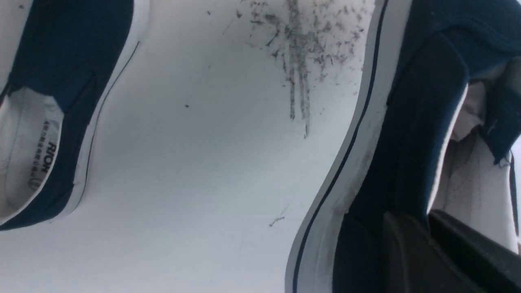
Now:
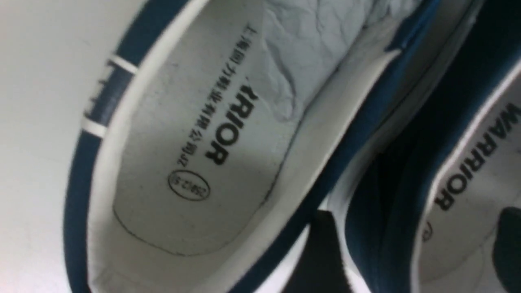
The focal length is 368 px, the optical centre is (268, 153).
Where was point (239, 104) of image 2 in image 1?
[51, 146]
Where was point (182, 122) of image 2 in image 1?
[29, 158]
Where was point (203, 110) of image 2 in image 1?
[37, 151]
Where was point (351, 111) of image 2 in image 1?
[60, 139]
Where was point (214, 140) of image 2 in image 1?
[43, 163]
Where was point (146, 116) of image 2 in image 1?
[15, 158]
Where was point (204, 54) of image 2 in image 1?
[33, 129]
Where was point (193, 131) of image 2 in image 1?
[34, 161]
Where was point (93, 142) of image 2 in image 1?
out of view
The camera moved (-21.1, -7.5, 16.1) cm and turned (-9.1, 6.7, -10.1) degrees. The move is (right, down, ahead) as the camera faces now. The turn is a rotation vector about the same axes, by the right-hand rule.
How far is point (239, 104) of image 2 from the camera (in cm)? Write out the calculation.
In image 1: (51, 146)
Lens distortion: small
With the camera's turn undone = (51, 146) rotated by (9.1, -6.7, 10.1) degrees = (-7, 37)
Shift in x = -7 - 239 = -246 px
Pixels from centre = -7 - 268 = -275 px
Depth = (focal length * move right - pixels from centre * move ahead) / shift = (368 * (-21.1) - (-275) * 16.1) / (-246) = (-7764.8 - (-4427.5)) / (-246) = -3337.3 / (-246) = 13.6 cm
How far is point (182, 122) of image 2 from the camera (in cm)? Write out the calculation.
In image 1: (29, 158)
Lens distortion: small
With the camera's turn undone = (29, 158) rotated by (9.1, -6.7, 10.1) degrees = (-35, 46)
Shift in x = -35 - 182 = -217 px
Pixels from centre = -35 - 268 = -303 px
Depth = (focal length * move right - pixels from centre * move ahead) / shift = (368 * (-21.1) - (-303) * 16.1) / (-217) = (-7764.8 - (-4878.3)) / (-217) = -2886.5 / (-217) = 13.3 cm
